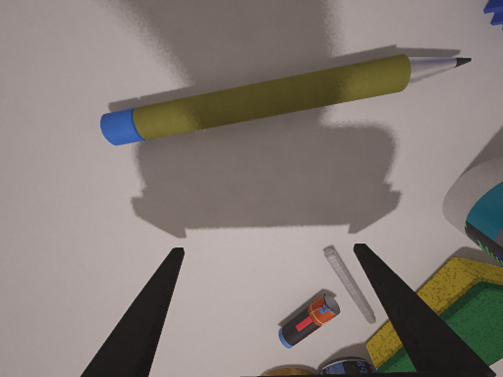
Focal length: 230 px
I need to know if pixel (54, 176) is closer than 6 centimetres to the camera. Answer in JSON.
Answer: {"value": false}
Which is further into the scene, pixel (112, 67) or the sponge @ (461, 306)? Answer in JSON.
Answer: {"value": "sponge @ (461, 306)"}
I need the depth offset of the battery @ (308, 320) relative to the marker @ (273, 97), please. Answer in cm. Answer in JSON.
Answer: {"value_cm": 7.3}
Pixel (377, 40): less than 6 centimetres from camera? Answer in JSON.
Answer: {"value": false}
